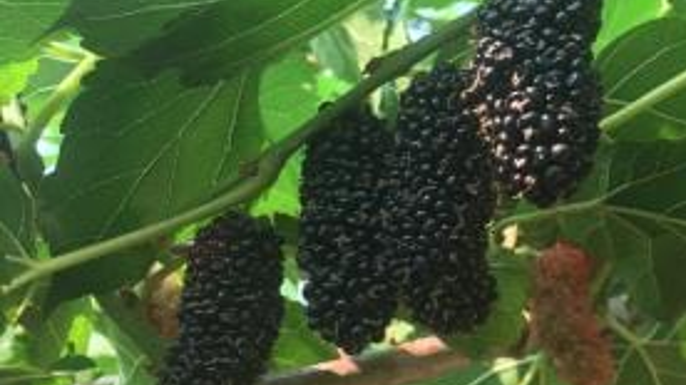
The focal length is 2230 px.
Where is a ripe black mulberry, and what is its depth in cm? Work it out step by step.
Location: (441, 204)
Edge pixels: (436, 68), (448, 334)
Span in pixels = √((448 - 436)² + (334 - 68)²) = 266 px
True span ≈ 3.4 cm
Distance = focal length × true span / span in pixels = 2230 × 3.4 / 266 = 28.5 cm
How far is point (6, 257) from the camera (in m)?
0.31
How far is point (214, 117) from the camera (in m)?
0.33
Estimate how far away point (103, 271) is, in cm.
31.9
